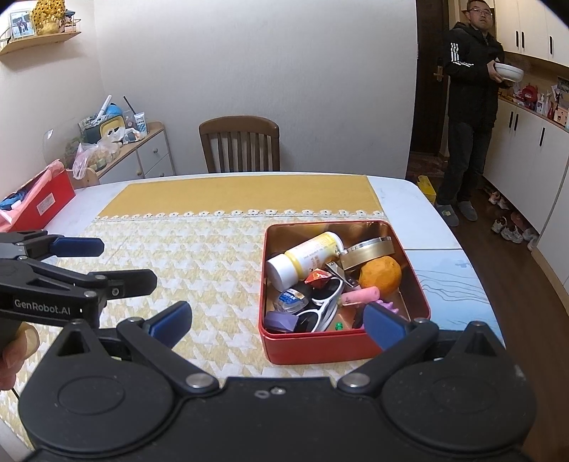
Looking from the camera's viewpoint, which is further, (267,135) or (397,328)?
(267,135)

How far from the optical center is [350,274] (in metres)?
0.323

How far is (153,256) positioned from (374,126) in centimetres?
114.7

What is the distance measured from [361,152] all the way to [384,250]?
1.077 m

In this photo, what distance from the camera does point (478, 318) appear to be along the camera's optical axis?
11.15 inches

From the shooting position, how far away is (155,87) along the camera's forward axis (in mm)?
1050

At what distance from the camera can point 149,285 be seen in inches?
6.46

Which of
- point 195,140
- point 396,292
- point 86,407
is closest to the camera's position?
point 86,407

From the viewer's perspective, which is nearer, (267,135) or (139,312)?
(139,312)

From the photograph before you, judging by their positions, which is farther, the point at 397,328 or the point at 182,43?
the point at 182,43

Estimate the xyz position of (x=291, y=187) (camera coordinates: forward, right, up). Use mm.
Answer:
(576, 27, 122)

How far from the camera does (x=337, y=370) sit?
25.9 centimetres

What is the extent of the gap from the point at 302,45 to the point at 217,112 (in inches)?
20.42

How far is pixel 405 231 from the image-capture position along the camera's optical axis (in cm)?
43.9

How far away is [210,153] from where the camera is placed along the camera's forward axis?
1264mm

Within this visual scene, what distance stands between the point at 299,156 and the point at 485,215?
1.668m

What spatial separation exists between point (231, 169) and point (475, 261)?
5.074ft

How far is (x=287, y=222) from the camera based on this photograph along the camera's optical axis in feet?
1.566

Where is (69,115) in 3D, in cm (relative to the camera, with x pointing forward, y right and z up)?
(81.5, -95.6, 58.0)

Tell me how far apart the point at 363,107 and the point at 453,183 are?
0.924m

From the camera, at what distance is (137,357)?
6.6 cm

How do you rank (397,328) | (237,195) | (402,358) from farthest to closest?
(237,195) > (397,328) > (402,358)

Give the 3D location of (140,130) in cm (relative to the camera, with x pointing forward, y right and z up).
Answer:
(104.8, -65.6, 52.9)
